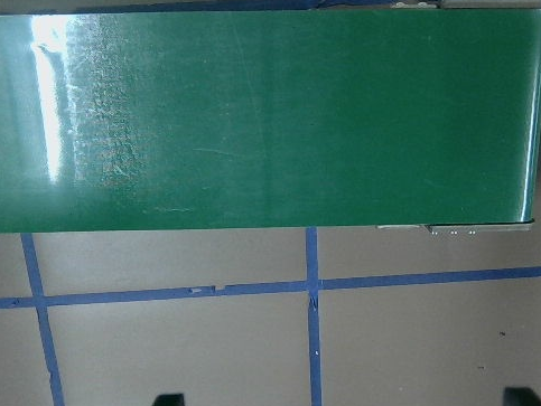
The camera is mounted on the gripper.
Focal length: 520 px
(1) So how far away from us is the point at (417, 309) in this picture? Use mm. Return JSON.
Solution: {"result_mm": 471}
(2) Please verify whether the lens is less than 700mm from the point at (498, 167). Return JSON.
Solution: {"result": true}
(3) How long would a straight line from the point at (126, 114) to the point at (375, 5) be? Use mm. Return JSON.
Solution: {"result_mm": 209}
